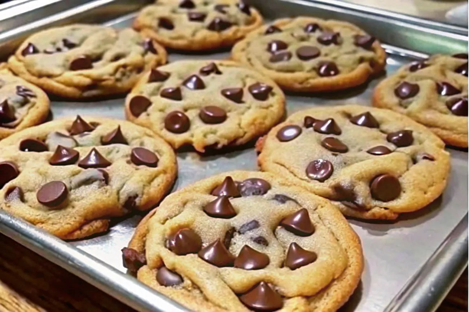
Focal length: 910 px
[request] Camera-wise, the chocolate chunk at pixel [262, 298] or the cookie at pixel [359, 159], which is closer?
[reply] the chocolate chunk
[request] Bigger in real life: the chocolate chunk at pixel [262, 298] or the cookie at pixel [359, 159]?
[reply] the cookie
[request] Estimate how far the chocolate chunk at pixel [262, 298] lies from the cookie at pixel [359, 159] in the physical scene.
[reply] 101 mm
